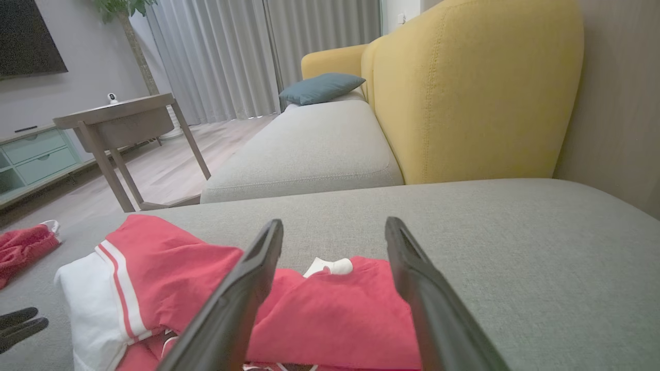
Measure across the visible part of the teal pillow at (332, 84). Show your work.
Actual span ≈ 52.9 cm
Edges: (286, 99), (359, 77)
Span in pixels = √((359 − 286)² + (99 − 77)²) = 76 px
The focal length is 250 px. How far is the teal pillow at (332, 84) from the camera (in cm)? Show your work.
Distance from the camera = focal length × actual span / span in pixels = 250 × 52.9 / 76 = 174.0 cm
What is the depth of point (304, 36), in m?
3.274
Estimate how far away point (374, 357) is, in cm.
17.4
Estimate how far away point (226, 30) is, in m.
3.258
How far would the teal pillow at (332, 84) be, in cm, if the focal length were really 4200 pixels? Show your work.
Distance from the camera = focal length × actual span / span in pixels = 4200 × 52.9 / 76 = 2923.4 cm
